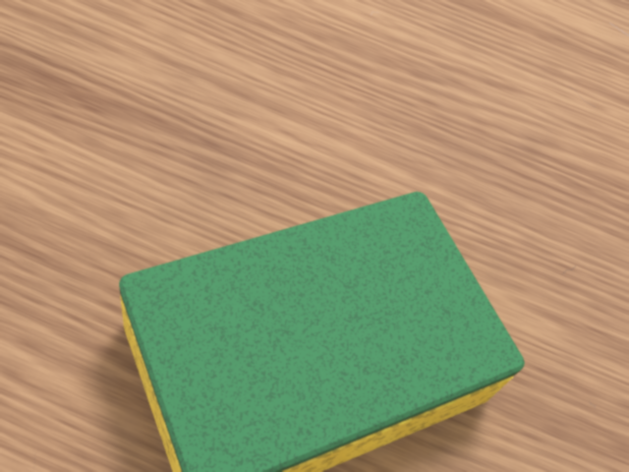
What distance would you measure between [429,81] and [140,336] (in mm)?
172

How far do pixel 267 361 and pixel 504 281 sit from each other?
10.3 cm

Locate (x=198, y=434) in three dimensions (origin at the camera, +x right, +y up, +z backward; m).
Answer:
(-0.029, -0.049, -0.183)

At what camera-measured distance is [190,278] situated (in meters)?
0.205

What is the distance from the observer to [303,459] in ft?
0.606

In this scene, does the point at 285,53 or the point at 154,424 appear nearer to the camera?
the point at 154,424

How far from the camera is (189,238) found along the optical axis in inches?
9.69

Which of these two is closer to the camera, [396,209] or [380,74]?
[396,209]

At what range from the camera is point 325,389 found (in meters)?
0.194

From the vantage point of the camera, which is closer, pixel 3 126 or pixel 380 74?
pixel 3 126

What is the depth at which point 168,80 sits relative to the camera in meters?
0.282

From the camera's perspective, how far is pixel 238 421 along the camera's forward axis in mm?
186

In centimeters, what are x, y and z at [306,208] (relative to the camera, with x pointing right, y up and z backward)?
(-0.3, 1.0, -26.1)

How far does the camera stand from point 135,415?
8.35 inches

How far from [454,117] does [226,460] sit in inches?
6.86

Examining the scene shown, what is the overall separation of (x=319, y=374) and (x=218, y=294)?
3.6 cm

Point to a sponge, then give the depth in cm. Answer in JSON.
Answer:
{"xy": [314, 340], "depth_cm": 20.2}

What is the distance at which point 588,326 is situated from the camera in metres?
0.255
